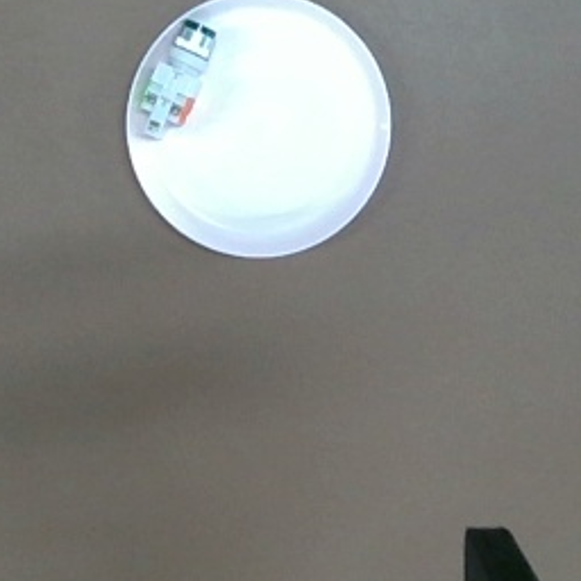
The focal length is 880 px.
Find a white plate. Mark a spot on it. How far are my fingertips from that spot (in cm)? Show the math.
Where the fingertips would meet: pixel (206, 548), depth ≈ 16.4 cm
White plate: pixel (275, 162), depth ≈ 62.7 cm
Ahead = object depth − fingertip depth = 62.7 − 16.4 = 46.3 cm
Right of the fingertips ≈ 1.9 cm
Down from the fingertips ≈ -10.7 cm
Total distance = √(ahead² + right² + down²) = √(46.3² + 1.9² + (-10.7)²) = 47.6 cm
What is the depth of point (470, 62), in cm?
61.9
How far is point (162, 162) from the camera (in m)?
0.62
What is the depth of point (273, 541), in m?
0.67
